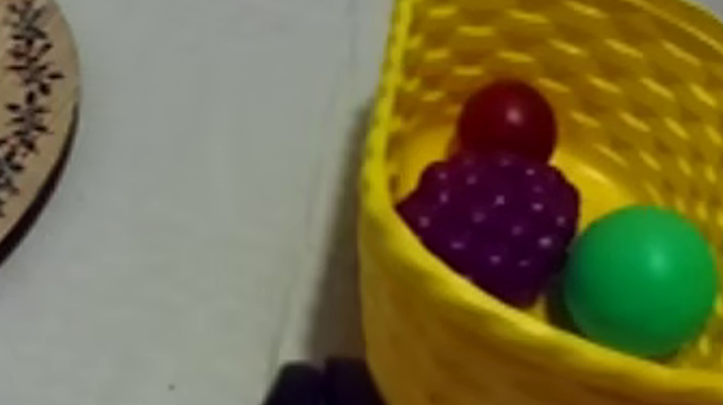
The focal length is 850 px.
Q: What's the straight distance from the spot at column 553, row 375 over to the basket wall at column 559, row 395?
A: 0.011 m.
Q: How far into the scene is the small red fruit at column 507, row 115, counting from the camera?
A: 0.375 m.
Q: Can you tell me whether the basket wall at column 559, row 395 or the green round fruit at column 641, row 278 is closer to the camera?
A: The basket wall.
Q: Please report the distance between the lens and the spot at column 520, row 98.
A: 0.379 m.
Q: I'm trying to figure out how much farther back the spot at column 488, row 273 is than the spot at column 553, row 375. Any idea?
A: 0.098 m.
